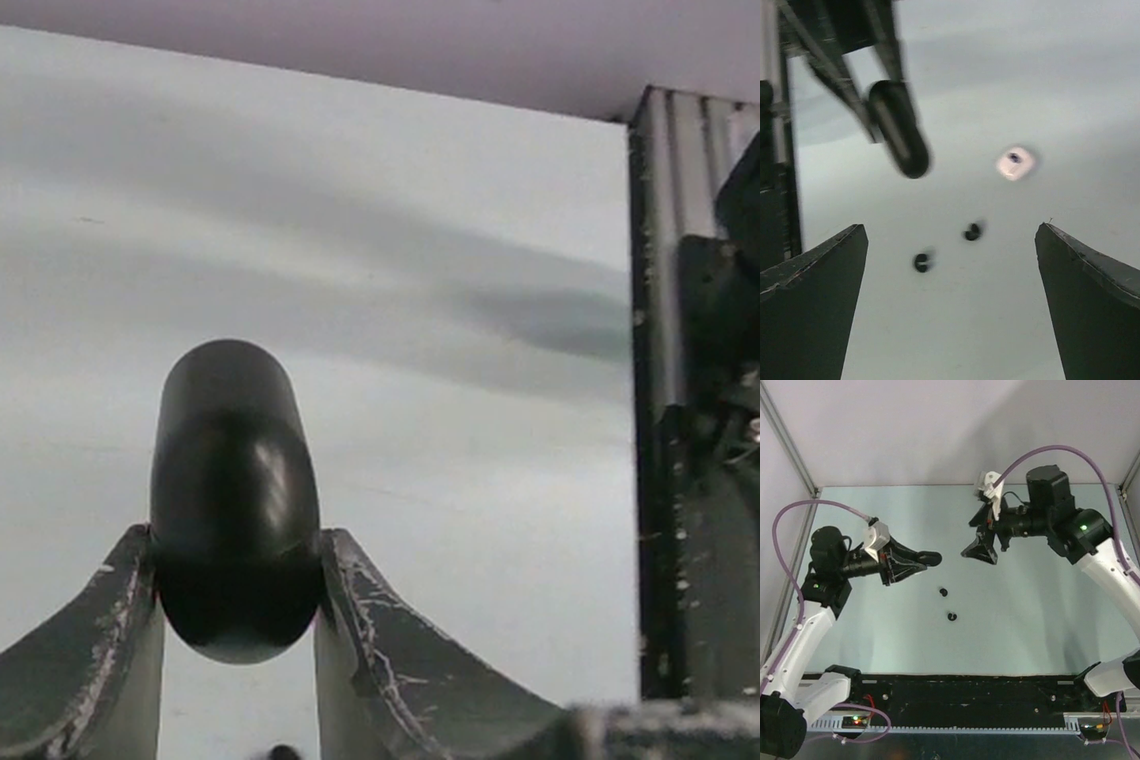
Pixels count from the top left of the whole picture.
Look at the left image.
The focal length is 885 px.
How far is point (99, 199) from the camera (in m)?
0.666
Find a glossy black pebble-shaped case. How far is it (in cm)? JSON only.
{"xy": [234, 488], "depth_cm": 12.2}
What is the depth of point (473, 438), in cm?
53.6
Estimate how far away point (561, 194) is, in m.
0.691
